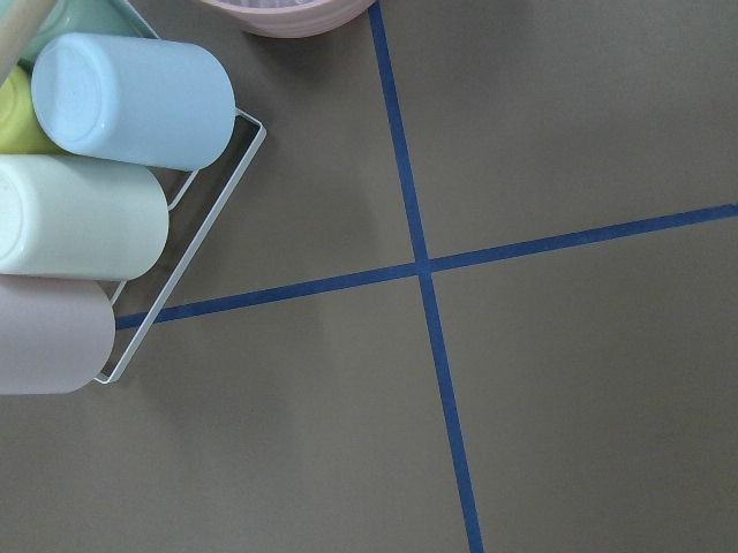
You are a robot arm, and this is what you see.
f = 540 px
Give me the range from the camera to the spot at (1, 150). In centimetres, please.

27.2

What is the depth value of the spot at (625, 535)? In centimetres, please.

38.5

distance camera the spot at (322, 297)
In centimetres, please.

40.5

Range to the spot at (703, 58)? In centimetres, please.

40.0

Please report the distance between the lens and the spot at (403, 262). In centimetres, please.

40.4

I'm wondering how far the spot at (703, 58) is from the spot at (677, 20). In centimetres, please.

3.5

